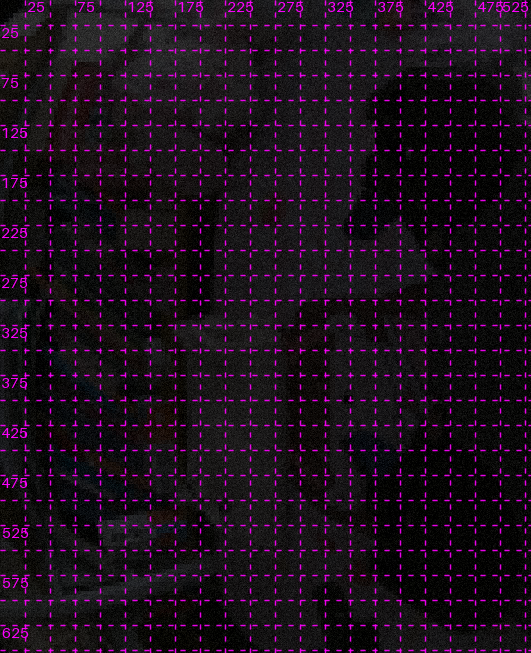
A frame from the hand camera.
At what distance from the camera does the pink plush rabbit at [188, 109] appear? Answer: About 26.3 centimetres from the camera.
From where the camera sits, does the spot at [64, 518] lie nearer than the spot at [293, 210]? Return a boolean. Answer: False
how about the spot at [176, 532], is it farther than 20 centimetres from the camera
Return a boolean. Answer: True
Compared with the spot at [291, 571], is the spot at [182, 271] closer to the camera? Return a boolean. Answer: False
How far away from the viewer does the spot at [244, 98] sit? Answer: 25.8 centimetres from the camera.
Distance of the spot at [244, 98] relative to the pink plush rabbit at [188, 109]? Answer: ~6.4 centimetres
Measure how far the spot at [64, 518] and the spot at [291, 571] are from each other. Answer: I'd say 36.6 centimetres.
